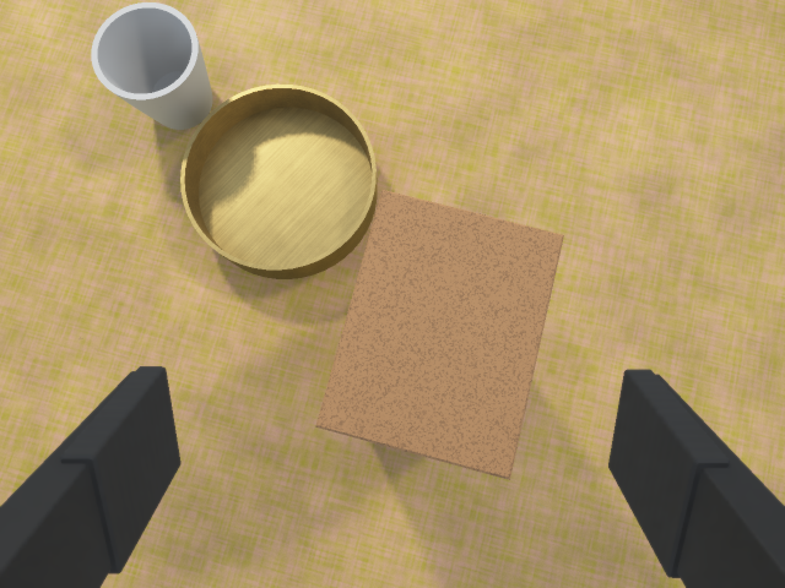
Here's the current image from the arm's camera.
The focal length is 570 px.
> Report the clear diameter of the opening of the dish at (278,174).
12.3 centimetres
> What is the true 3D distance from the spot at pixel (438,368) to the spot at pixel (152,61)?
33.2 centimetres
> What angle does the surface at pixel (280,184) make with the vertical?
90 deg
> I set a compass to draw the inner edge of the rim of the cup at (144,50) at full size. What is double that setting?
5.9 centimetres
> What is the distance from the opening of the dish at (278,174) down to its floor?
2.6 centimetres
